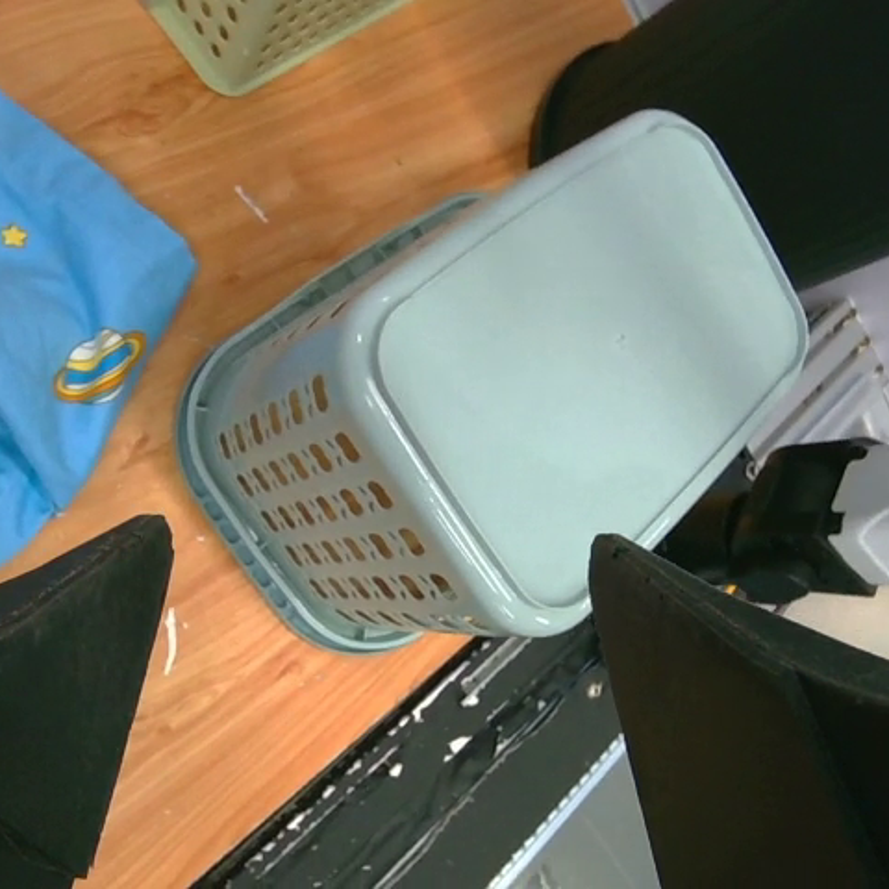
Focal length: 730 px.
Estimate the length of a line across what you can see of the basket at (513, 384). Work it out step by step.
Real span ≈ 30.9 cm
Edge pixels: (246, 569), (775, 258)
Apparent span = √((775 - 246)² + (569 - 258)²) = 614 px
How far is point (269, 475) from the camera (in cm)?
33.4
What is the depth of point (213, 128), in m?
0.42
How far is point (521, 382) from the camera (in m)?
0.28
